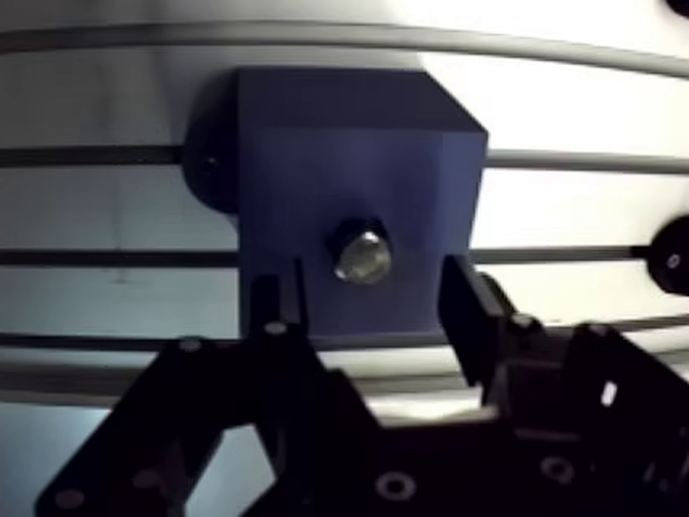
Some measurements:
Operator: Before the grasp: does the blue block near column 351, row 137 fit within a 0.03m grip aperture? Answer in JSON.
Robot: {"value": false}
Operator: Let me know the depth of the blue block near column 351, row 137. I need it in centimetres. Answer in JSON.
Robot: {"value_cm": 17}
